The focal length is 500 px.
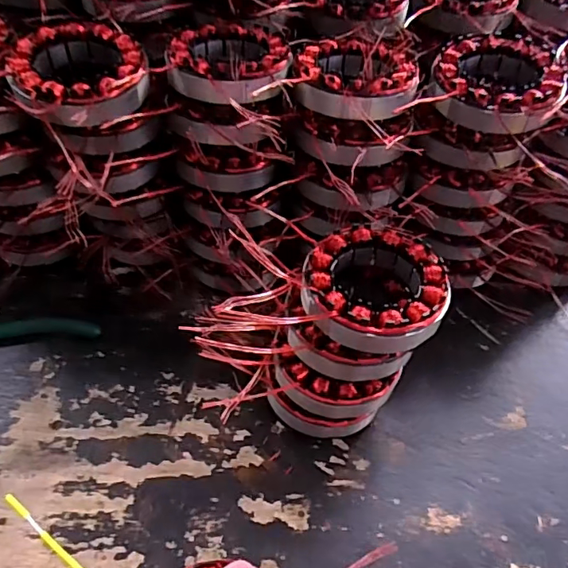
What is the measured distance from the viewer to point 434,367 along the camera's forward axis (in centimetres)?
40.9

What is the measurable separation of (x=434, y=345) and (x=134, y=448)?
251 mm

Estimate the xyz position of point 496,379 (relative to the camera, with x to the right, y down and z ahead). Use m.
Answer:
(0.172, 0.078, 0.405)

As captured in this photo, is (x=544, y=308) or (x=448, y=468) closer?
(x=448, y=468)

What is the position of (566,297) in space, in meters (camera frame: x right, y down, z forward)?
(0.260, 0.012, 0.459)

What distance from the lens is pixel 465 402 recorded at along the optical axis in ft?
1.28

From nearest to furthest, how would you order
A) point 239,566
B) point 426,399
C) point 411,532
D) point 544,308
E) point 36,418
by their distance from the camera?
point 239,566
point 411,532
point 36,418
point 426,399
point 544,308

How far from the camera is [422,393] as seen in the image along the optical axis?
39.4cm

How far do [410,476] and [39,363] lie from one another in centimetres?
29.0

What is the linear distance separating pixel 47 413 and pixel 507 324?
376 millimetres

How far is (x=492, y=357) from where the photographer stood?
41.8 cm

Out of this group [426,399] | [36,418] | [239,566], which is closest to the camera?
[239,566]

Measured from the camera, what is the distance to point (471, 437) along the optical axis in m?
0.37

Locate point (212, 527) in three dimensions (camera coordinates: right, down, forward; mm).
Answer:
(-45, 155, 316)

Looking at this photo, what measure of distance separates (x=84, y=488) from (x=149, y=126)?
253 millimetres

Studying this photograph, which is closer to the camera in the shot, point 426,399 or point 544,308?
point 426,399

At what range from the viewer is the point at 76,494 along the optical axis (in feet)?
1.06

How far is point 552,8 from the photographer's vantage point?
0.42 meters

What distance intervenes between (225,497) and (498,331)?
10.46 inches

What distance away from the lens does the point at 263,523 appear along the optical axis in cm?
32.0

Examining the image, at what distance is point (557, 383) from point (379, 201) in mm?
211

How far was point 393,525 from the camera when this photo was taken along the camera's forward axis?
324 millimetres

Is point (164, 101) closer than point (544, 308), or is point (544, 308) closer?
point (164, 101)
